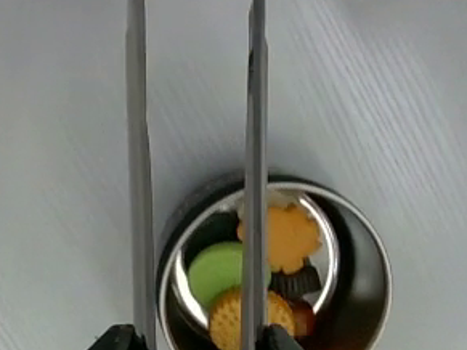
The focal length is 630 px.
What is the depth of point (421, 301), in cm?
39.0
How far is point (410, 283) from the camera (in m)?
0.386
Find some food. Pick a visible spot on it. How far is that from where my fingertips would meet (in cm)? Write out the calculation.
Where the fingertips would meet: at (196, 340), depth ≈ 14.9 cm
Food: at (292, 233), depth ≈ 33.2 cm
Ahead = object depth - fingertip depth = 33.2 - 14.9 = 18.3 cm
Right of the fingertips ≈ 5.2 cm
Down from the fingertips ≈ -3.3 cm
Distance = √(ahead² + right² + down²) = √(18.3² + 5.2² + (-3.3)²) = 19.3 cm
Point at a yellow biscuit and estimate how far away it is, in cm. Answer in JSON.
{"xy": [225, 315], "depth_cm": 34.0}
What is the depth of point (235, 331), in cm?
34.5
